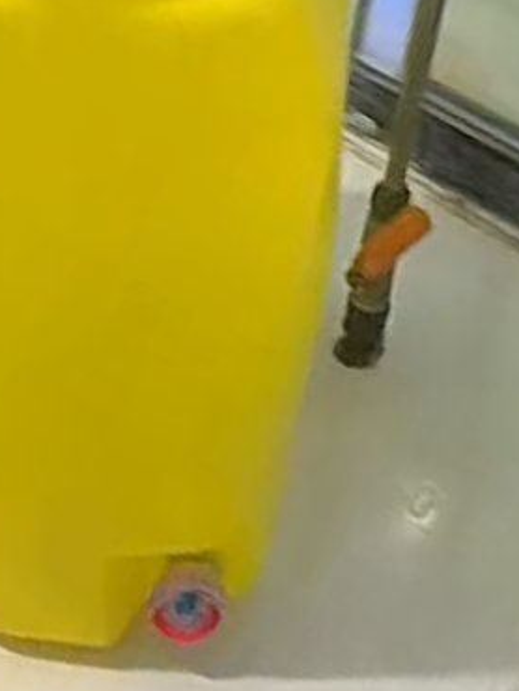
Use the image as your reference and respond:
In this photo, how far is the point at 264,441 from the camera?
0.597 metres

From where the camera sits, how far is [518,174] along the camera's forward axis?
0.901 meters

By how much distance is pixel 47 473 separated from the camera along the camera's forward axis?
56.4 centimetres

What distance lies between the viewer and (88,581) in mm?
612

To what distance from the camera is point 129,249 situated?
496 mm

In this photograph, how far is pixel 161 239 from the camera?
497 mm

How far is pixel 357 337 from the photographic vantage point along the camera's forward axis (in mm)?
821

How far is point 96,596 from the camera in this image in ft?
2.030

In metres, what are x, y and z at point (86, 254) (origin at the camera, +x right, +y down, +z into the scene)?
(-0.068, -0.035, 0.491)

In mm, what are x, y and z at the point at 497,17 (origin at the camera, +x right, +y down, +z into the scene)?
(155, -214, 841)

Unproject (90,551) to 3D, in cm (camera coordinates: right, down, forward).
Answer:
(-8.1, 9.9, 59.8)

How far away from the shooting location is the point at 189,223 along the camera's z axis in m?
0.494
